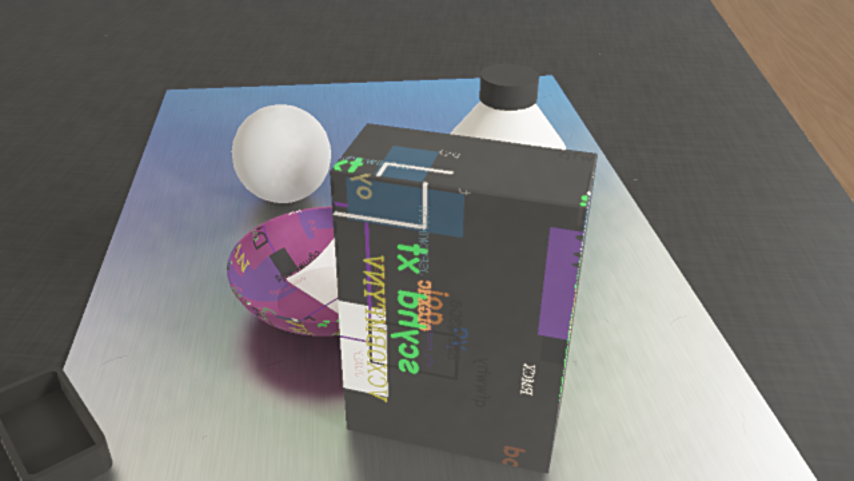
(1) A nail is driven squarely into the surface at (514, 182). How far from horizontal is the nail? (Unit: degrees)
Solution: around 90°
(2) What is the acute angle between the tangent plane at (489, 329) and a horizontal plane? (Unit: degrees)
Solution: around 90°
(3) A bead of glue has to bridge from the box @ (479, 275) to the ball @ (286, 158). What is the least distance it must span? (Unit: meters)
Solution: around 0.158 metres
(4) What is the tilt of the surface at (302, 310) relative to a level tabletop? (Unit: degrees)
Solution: around 0°
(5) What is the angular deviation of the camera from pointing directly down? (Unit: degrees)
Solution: around 56°
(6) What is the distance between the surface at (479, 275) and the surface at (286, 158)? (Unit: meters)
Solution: around 0.240 metres
